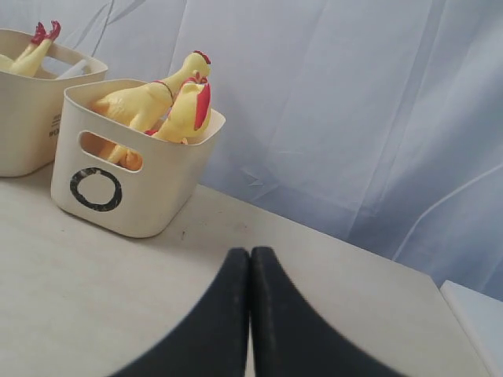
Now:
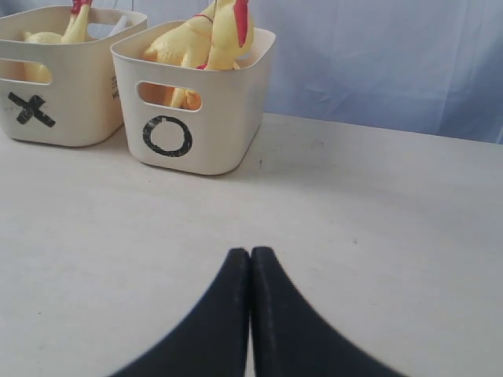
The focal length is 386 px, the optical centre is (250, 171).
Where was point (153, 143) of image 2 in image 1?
[79, 192]
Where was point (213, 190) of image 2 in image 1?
[129, 253]
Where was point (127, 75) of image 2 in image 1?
[74, 121]
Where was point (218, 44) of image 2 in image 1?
[174, 121]
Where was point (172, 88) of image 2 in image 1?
[114, 144]
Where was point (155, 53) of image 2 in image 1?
[107, 105]
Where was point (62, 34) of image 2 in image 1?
[14, 59]
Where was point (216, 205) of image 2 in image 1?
[128, 270]
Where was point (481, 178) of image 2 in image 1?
[376, 292]
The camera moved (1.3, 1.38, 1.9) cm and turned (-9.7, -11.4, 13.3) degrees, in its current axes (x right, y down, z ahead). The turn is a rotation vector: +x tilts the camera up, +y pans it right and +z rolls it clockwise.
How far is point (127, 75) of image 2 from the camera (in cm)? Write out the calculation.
Match in image 1: (74, 121)
Lens distortion: small
With the camera's turn undone = (74, 121) rotated by (9.7, 11.4, -13.3) degrees = (143, 91)
Shift in x = 143 - 127 = 16 px
Pixels from centre = 143 - 250 = -107 px
Depth = (focal length * move right - pixels from centre * move ahead) / shift = (386 * 1.3 - (-107) * 1.9) / 16 = (501.8 - (-203.3)) / 16 = 705.1 / 16 = 44.1 cm
